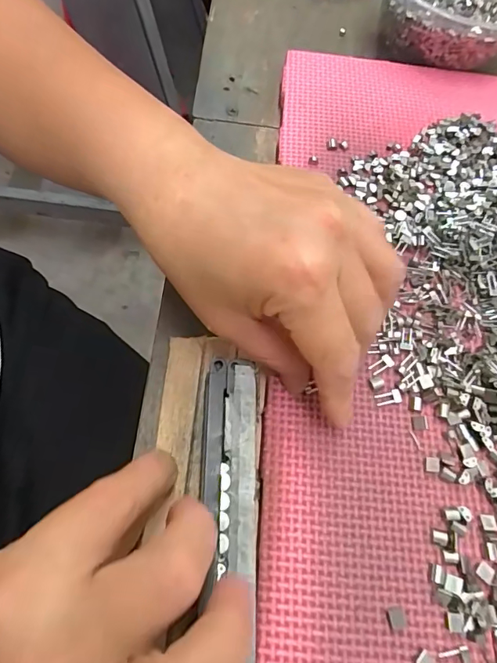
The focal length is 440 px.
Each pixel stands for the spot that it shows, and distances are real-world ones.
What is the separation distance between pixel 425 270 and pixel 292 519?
0.145 m

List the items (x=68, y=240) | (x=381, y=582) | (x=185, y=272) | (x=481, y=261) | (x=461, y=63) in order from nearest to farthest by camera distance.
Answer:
(x=185, y=272)
(x=381, y=582)
(x=481, y=261)
(x=461, y=63)
(x=68, y=240)

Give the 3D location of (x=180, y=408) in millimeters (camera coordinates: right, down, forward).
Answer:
(-34, 36, 226)

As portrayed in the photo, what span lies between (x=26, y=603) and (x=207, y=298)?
4.24 inches

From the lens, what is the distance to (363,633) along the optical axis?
0.193m

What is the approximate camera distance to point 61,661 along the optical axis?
12.8 cm

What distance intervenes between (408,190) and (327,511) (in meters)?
0.182

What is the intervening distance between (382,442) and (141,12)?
599 millimetres

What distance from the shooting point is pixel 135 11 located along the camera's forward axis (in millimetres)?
523

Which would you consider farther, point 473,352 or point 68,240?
point 68,240

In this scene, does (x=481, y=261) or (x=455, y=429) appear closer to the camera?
(x=455, y=429)

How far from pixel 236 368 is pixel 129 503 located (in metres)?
0.069

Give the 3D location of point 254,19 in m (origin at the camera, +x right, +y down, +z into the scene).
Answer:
(0.005, -0.246, 0.317)

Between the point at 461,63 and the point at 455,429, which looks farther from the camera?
the point at 461,63

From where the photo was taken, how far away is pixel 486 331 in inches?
9.33

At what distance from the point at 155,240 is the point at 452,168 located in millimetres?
201

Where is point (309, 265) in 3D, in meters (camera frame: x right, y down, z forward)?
(0.020, -0.024, 0.148)

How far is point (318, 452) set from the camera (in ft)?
0.698

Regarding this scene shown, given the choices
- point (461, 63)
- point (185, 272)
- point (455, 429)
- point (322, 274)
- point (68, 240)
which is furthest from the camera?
point (68, 240)

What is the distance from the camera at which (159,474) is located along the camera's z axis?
18.7 cm

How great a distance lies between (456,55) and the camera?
291mm

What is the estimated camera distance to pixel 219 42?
31.1cm

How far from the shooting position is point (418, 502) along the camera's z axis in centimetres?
21.1
